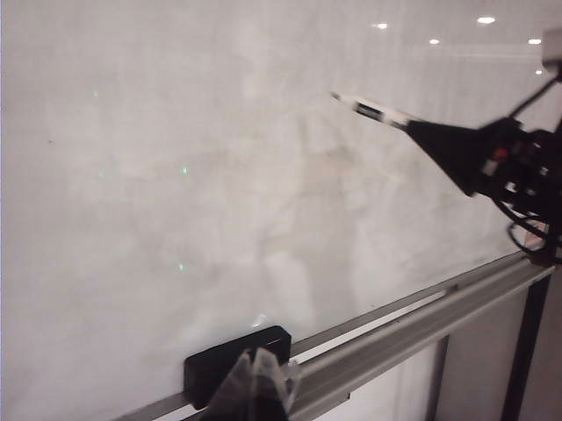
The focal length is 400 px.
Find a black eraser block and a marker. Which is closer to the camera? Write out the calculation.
Black eraser block: at (207, 367), depth ≈ 40.9 cm
Marker: at (397, 118), depth ≈ 34.1 cm
Compare the depths: 34.1 < 40.9
Closer: marker
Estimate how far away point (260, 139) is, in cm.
40.3
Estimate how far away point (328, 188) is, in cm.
48.4
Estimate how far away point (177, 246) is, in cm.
37.7
